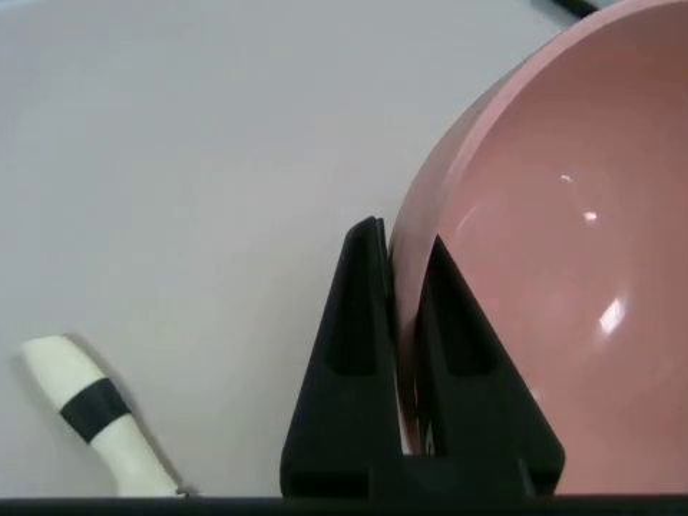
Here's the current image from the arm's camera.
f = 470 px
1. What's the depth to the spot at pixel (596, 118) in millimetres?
About 136mm
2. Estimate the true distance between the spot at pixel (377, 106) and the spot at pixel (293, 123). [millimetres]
About 85mm
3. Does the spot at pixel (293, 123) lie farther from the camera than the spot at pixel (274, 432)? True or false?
True
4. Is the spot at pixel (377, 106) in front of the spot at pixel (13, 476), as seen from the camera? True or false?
False
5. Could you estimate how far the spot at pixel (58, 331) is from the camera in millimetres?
About 301mm
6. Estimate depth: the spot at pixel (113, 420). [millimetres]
About 264mm
